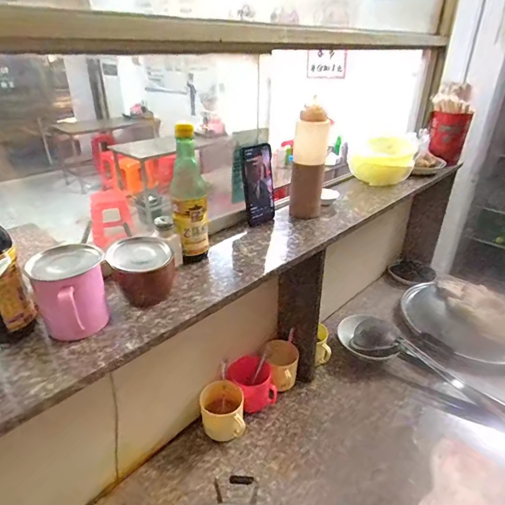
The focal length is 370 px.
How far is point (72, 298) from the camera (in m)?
0.436
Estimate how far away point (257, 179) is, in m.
0.784
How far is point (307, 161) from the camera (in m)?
0.766
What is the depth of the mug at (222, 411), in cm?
85.1
